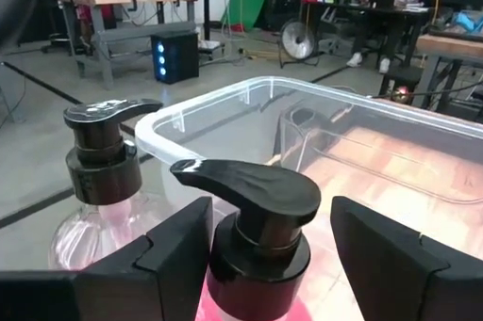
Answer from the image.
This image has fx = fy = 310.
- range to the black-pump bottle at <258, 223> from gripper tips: 2.4cm
